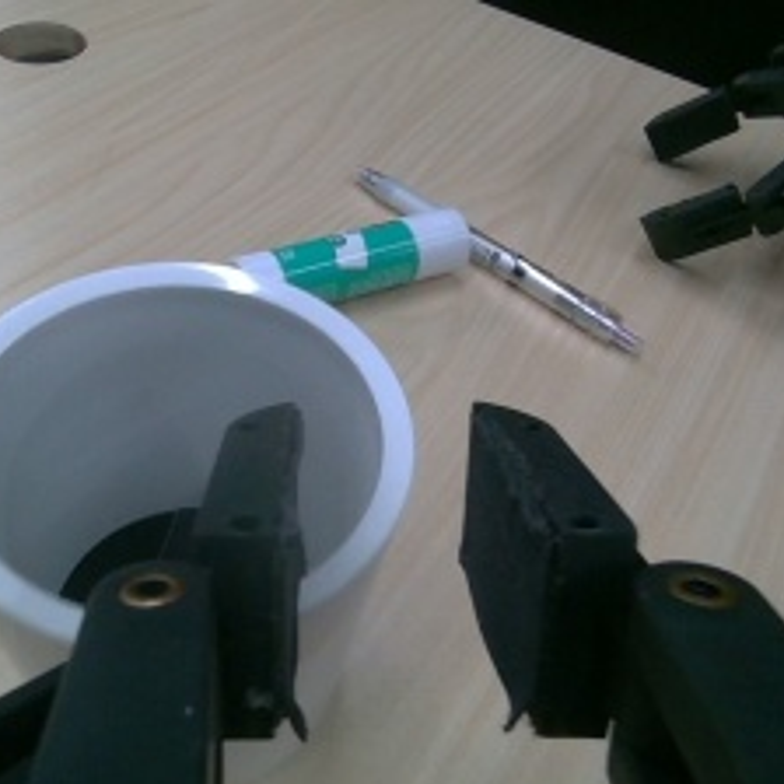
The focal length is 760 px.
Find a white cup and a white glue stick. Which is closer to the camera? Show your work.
White cup: pixel (96, 390), depth ~ 17.7 cm
White glue stick: pixel (365, 260), depth ~ 28.7 cm
Comparison: 17.7 < 28.7
Closer: white cup
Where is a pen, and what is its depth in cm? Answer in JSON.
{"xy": [586, 313], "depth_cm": 30.3}
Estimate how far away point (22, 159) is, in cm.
34.3
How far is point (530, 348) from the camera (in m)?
0.299
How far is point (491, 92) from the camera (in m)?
0.427
